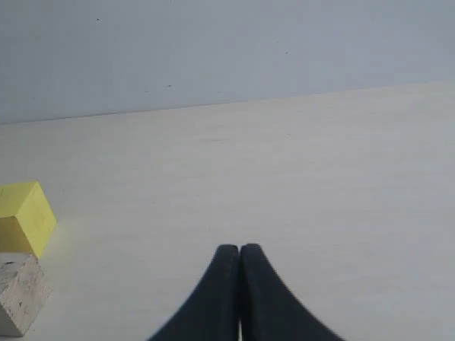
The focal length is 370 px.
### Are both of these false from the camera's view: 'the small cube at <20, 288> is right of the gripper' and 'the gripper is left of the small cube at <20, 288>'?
yes

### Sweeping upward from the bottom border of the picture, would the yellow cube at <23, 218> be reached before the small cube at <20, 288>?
no

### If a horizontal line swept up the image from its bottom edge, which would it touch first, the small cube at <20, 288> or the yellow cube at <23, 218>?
the small cube

